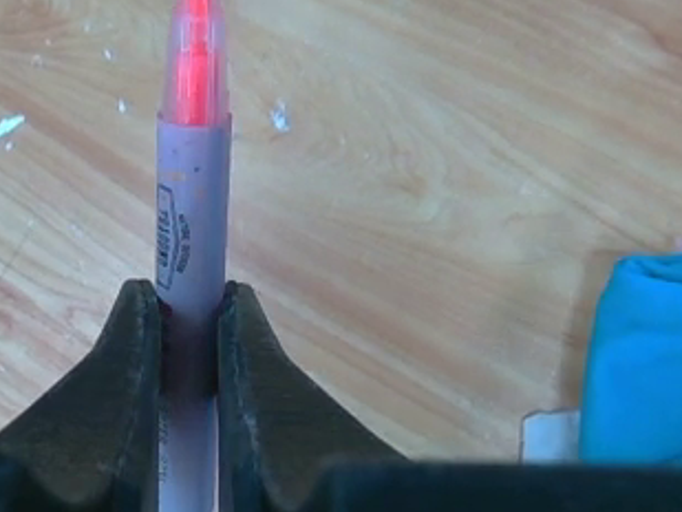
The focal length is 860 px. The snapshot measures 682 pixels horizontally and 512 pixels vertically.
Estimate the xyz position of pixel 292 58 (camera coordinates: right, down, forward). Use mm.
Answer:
(-17, -69, 295)

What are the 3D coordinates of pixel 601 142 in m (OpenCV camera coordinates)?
(0.081, -0.036, 0.283)

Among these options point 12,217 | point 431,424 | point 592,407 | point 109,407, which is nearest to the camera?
point 109,407

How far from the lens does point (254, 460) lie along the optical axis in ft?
0.256

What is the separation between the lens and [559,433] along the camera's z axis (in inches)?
10.67

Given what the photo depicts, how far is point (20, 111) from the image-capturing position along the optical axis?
11.93 inches

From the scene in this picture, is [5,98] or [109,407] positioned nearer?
[109,407]

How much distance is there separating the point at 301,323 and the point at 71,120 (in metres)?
0.111

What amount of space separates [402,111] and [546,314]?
0.079m

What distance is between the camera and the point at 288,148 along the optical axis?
292mm

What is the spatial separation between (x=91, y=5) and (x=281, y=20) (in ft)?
0.239

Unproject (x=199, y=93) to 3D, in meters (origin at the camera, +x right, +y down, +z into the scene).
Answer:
(-0.020, -0.022, 0.117)

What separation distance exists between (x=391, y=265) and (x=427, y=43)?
7.6cm

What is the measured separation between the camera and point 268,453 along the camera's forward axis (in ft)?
0.260

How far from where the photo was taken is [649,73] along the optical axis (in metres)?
0.284

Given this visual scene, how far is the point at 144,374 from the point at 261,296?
0.609 feet

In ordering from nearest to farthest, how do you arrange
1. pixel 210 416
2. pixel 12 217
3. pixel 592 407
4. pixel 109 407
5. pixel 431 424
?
pixel 109 407, pixel 210 416, pixel 592 407, pixel 431 424, pixel 12 217

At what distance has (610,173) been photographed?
0.282 meters

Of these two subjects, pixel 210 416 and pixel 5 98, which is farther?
pixel 5 98

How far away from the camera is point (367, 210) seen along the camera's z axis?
0.287m

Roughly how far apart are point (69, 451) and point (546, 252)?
22.2cm

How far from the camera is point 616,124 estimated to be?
283mm

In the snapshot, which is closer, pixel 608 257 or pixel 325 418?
pixel 325 418
